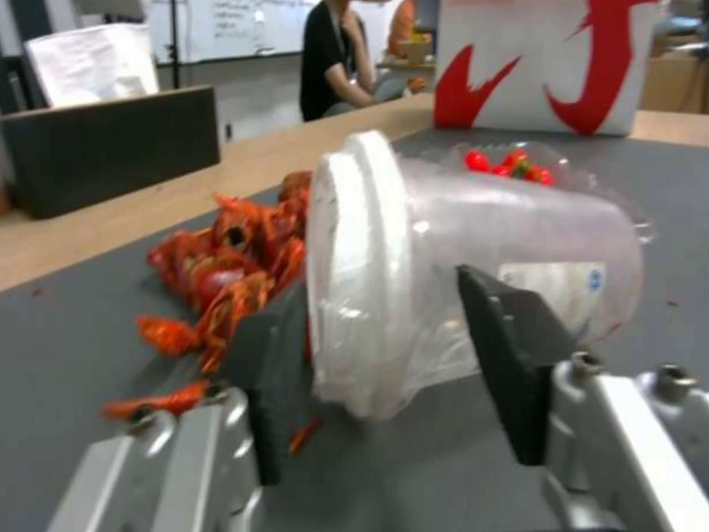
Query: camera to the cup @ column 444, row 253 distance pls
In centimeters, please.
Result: Around 12.7 cm.
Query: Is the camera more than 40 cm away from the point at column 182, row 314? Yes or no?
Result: No.
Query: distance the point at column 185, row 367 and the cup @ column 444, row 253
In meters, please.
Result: Around 0.143 m.
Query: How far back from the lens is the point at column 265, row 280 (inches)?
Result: 7.9 in, roughly.
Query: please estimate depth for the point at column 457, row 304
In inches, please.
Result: Maybe 5.1 in.
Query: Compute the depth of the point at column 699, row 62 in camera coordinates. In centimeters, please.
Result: About 121.7 cm from the camera.
